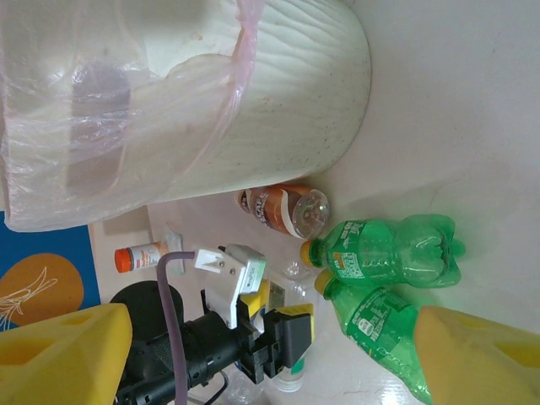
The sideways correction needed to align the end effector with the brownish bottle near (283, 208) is 0.5in to the right.
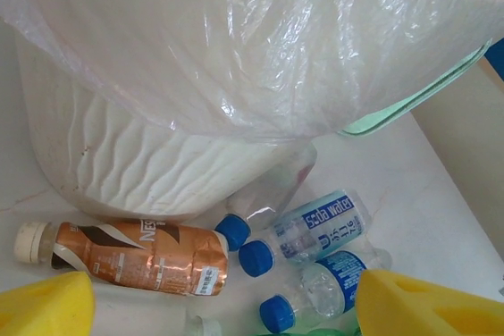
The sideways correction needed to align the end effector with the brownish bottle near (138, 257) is 2.5in to the left.
